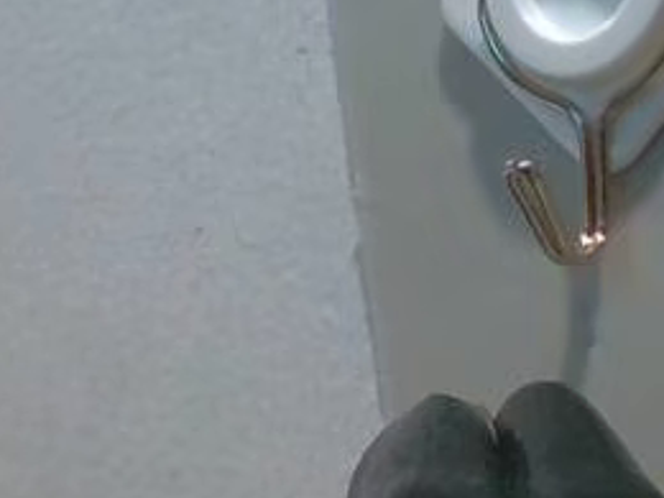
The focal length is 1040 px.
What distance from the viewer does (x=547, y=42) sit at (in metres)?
0.140

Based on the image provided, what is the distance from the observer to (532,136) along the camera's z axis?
0.153 metres

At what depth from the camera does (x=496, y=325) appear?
0.162 metres

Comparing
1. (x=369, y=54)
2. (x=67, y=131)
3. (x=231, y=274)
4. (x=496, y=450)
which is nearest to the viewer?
(x=496, y=450)

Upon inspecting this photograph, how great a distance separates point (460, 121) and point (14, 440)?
0.610ft

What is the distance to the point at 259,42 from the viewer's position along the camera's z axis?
203mm

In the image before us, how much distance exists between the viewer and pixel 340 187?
0.189m

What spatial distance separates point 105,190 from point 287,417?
0.074 meters

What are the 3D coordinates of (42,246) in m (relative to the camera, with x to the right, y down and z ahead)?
(-0.073, 0.000, 0.271)

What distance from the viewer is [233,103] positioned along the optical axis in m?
0.210

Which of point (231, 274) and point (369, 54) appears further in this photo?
point (231, 274)

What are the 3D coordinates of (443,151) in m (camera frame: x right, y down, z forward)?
(0.018, -0.015, 0.168)

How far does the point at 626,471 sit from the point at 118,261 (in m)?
0.184

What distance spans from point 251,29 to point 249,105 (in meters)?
0.014

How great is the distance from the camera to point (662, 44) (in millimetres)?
132

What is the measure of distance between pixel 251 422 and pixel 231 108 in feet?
0.209

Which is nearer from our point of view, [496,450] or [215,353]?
[496,450]

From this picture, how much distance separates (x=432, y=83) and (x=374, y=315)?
4.3 centimetres

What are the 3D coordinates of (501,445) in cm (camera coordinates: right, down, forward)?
(1.4, 1.7, 8.7)

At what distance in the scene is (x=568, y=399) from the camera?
3.76 inches

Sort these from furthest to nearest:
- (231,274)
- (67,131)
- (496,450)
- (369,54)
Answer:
(67,131)
(231,274)
(369,54)
(496,450)

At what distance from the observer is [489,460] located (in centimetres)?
8.1
